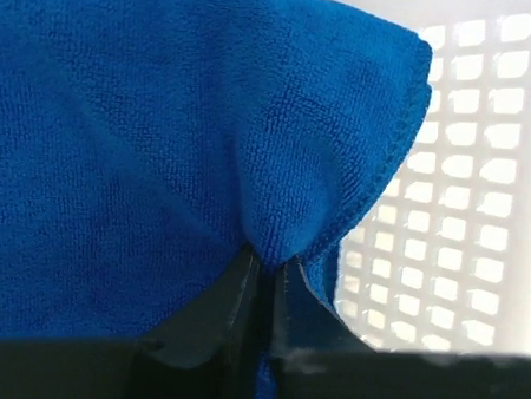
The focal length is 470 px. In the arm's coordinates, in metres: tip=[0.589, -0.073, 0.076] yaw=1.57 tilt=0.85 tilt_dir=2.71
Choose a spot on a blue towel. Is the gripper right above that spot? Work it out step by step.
Blue towel: pixel (133, 112)
Spot straight below the gripper: (217, 230)
Gap right in the picture ≈ -0.038 m
Gap up in the picture ≈ 0.047 m
Picture right, in the arm's axes = (cos(yaw), sin(yaw)) = (cos(1.57), sin(1.57)) = (0.001, 1.000)
Picture up, in the arm's axes = (-sin(yaw), cos(yaw)) = (-1.000, 0.001)
Move = gap right × picture right + gap up × picture up = -0.038 × (0.001, 1.000) + 0.047 × (-1.000, 0.001) = (-0.047, -0.038) m
Target = tip + move = (0.589, -0.073) + (-0.047, -0.038) = (0.542, -0.111) m
Distance to move = √((-0.047)² + (-0.038)²) = 0.060 m
Lined up (within 0.02 m)? 0.060 ≥ 0.02, so no
